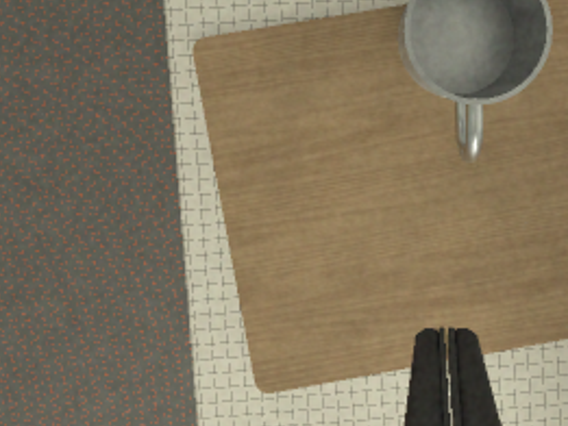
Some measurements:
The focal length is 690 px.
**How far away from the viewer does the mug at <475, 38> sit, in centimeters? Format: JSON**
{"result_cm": 43}

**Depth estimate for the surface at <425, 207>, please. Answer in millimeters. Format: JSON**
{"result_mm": 460}

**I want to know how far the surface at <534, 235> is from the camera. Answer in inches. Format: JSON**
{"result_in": 18}

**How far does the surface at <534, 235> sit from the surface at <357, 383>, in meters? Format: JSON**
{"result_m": 0.16}

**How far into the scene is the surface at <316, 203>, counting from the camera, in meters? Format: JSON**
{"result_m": 0.47}

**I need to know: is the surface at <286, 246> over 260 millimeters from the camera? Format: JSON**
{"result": true}

